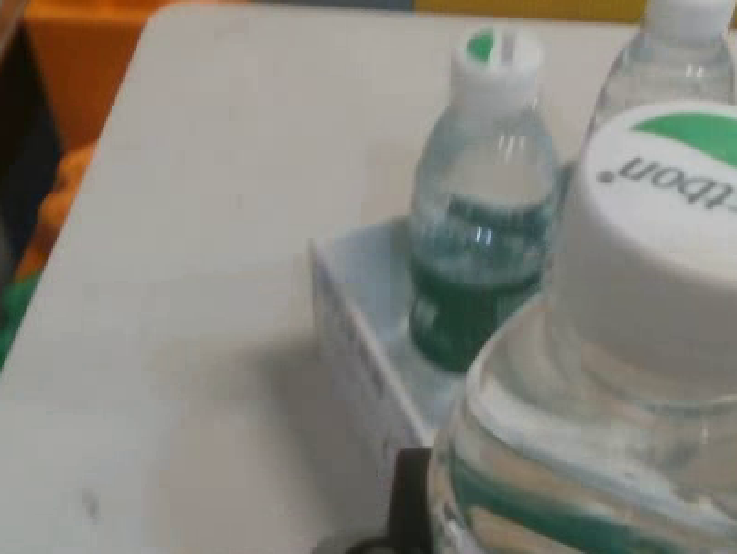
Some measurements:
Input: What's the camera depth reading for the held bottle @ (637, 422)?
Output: 140 millimetres
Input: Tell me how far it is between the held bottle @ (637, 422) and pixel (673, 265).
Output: 25 millimetres
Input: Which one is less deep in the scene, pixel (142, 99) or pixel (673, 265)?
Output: Pixel (673, 265)
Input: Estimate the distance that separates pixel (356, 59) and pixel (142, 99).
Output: 134 millimetres
